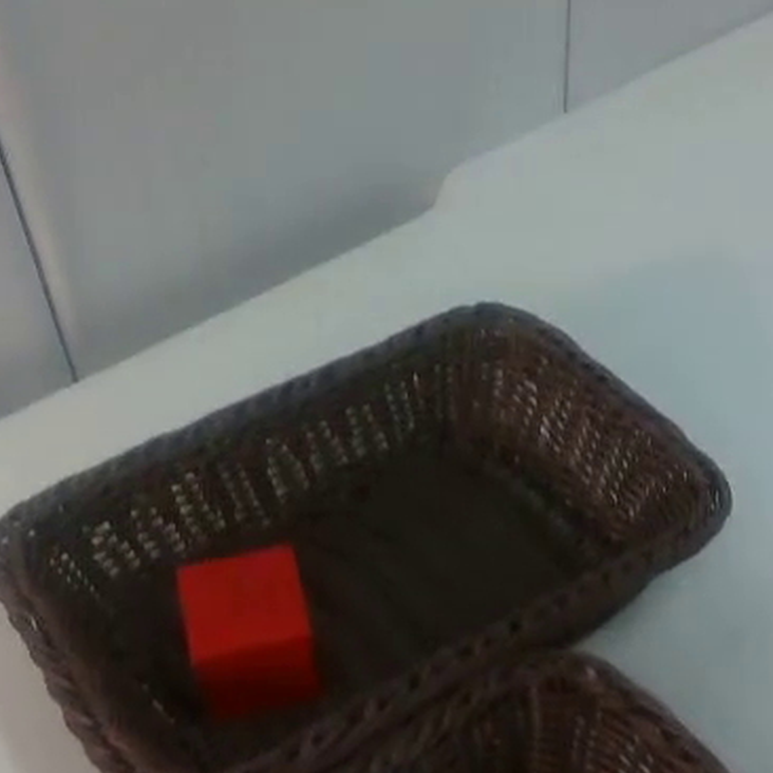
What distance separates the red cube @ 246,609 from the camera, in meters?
0.529 m
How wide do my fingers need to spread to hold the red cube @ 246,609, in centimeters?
4.8 cm
